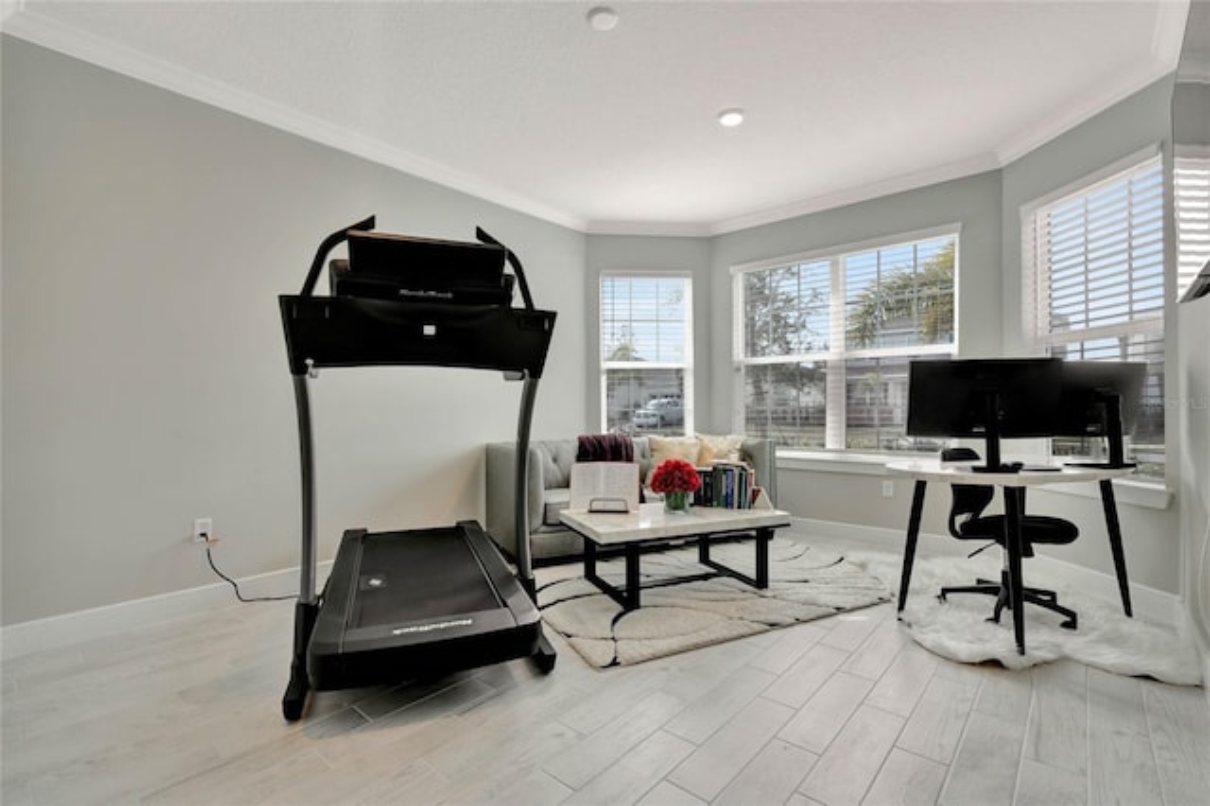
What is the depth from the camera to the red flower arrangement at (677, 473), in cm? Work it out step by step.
Edges: (649, 480), (700, 480)
Actual span across the line of sight ≈ 27.5 cm
Apparent span = 700 - 649 = 51 px
Focal length ≈ 560 px
Distance from the camera = focal length × actual span / apparent span = 560 × 27.5 / 51 = 302.0 cm
